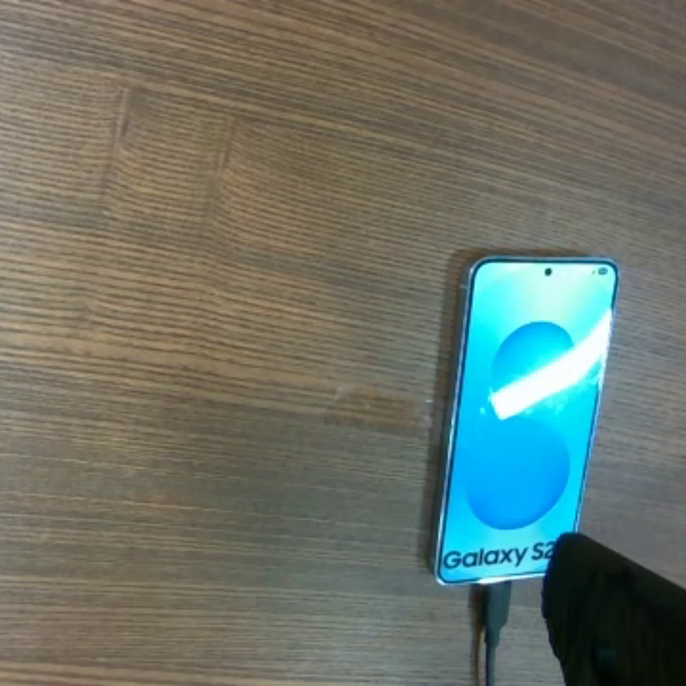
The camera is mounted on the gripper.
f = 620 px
Can you estimate how long the phone is? Answer in cm. Leave out the unit.

14.4

Along the viewing direction, how far away is the phone? Answer in cm. Leave out the unit.

25.1

